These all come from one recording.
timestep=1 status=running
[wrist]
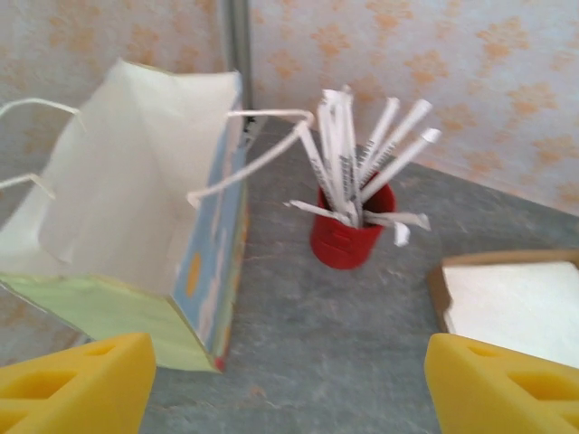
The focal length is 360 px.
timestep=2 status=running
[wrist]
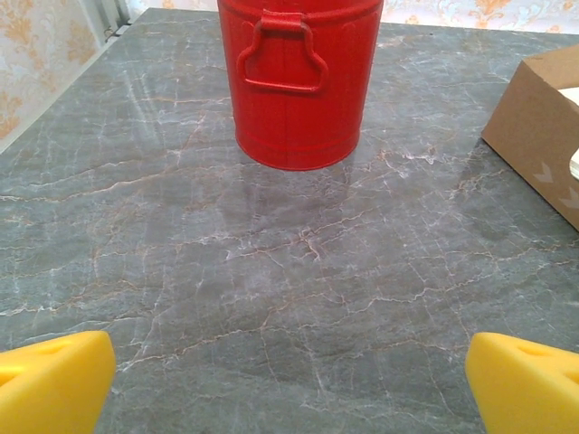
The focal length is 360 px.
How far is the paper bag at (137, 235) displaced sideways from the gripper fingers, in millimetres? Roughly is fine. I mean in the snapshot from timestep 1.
168 to the left
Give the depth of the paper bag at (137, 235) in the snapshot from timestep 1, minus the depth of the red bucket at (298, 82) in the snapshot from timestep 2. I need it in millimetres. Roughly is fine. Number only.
205
